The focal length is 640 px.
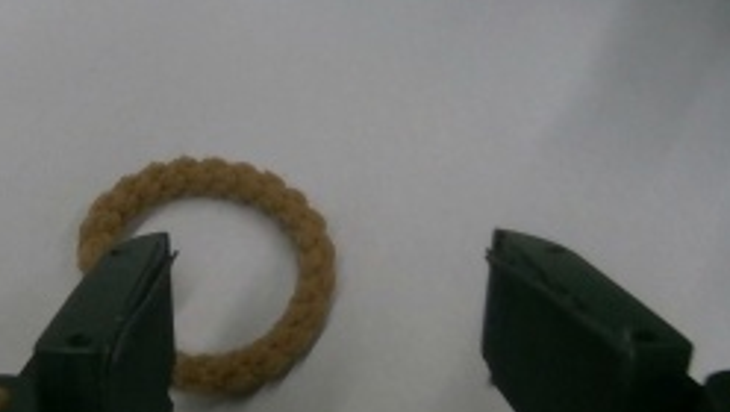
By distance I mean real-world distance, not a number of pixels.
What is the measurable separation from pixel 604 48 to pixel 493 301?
0.412 ft

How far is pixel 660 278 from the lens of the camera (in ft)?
0.534

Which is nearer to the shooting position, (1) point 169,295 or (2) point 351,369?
(1) point 169,295

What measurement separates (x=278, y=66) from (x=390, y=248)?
0.060 meters

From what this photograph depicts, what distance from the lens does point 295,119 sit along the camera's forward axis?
167 millimetres

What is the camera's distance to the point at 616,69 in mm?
197

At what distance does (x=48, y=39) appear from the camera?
16.5cm

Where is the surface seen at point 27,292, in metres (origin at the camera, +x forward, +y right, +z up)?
(0.128, -0.073, -0.019)

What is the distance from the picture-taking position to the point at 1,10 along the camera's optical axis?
16.7 centimetres

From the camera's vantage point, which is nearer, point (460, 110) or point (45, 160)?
point (45, 160)

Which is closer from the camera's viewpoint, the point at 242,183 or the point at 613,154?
the point at 242,183

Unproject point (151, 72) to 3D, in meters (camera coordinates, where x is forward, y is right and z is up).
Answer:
(0.166, -0.057, 0.036)

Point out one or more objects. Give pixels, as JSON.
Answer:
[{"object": "braided tan ring", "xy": [213, 278]}]

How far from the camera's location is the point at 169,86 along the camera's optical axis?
164mm

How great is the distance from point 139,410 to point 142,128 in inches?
3.80

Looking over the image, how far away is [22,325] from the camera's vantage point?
0.125 meters

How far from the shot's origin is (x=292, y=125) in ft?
0.543

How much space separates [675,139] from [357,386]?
114 millimetres
